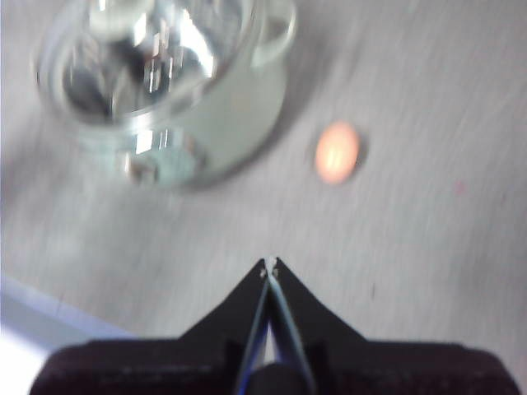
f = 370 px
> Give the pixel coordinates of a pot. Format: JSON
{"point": [221, 106]}
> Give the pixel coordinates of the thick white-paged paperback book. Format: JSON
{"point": null}
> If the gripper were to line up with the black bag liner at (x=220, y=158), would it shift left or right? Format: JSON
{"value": null}
